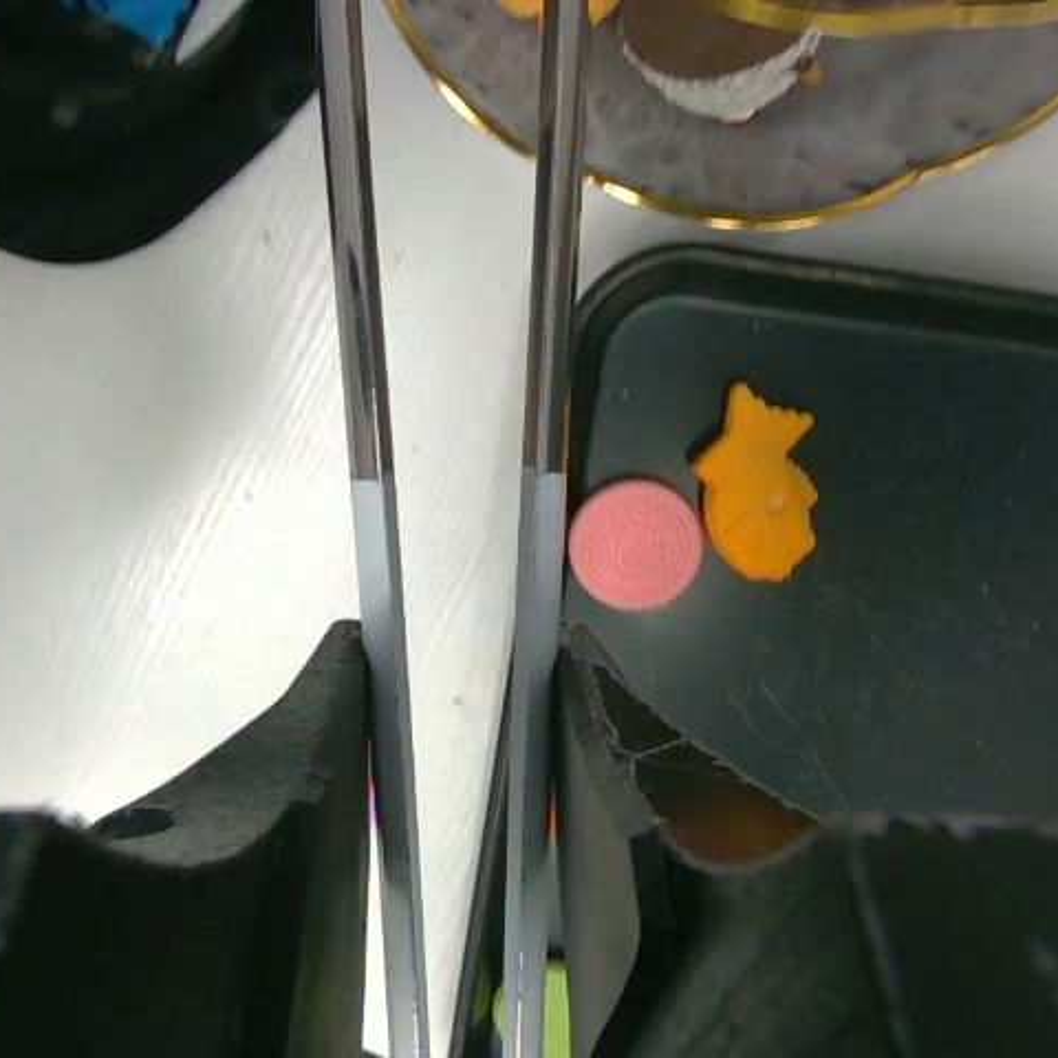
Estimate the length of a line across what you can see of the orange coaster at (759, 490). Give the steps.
Physical size ≈ 6.0 cm
Edge pixels: (754, 395), (754, 580)
Size in pixels = 580 - 395 = 185 px
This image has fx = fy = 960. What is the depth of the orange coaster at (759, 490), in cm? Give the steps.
Distance from the camera = focal length * physical size / size in pixels = 960 * 6.0 / 185 = 31.1 cm
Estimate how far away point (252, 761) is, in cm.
9.0
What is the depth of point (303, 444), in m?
0.323
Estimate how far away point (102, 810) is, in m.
0.358
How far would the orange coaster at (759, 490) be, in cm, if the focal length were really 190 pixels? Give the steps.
Distance from the camera = focal length * physical size / size in pixels = 190 * 6.0 / 185 = 6.2 cm
